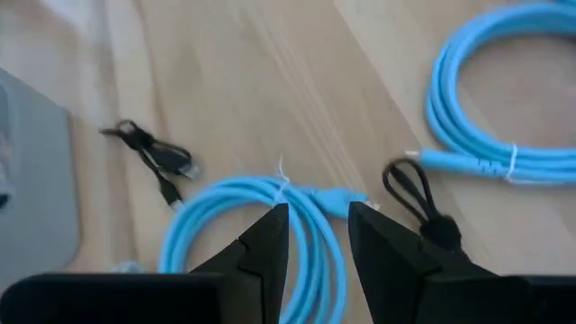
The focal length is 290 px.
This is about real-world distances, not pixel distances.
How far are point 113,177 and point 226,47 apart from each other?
163mm

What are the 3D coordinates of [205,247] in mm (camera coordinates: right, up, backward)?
(-64, -65, -223)

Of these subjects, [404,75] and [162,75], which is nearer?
[404,75]

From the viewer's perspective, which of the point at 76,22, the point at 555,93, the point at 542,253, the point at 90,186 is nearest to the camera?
the point at 542,253

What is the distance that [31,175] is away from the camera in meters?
0.231

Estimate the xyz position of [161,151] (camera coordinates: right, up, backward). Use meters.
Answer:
(-0.110, 0.010, -0.250)

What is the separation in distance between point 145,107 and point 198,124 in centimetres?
6.8

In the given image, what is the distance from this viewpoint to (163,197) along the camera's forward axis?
9.48 inches

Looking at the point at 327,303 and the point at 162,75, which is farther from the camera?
the point at 162,75

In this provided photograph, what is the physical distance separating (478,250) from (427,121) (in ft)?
0.300

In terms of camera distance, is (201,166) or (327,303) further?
(201,166)

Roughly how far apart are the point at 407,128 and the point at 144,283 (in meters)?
0.208

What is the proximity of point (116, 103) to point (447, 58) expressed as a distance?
305mm

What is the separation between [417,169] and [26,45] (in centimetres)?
49.4

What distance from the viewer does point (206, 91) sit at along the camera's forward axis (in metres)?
0.272

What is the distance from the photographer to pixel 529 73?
0.199 metres

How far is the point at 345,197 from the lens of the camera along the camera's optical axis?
192 mm

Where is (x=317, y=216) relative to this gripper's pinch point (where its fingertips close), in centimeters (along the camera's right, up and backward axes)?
(0.8, -1.6, -8.0)

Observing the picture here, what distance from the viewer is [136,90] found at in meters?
0.297

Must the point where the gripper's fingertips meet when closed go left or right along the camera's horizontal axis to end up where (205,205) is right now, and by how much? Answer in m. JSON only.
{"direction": "left", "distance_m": 0.073}

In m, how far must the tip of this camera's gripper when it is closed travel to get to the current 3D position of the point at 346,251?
0.099

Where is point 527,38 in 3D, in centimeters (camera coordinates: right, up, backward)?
(17.3, 9.1, -20.7)

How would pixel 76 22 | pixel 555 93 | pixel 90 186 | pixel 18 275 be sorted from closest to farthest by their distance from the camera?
1. pixel 555 93
2. pixel 18 275
3. pixel 90 186
4. pixel 76 22

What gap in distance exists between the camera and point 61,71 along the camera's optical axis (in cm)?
34.0

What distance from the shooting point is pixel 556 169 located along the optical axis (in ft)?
0.536

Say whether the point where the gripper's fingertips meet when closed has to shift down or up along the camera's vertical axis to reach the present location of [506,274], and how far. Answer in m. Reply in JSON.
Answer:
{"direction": "down", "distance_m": 0.046}

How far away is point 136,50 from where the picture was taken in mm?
317
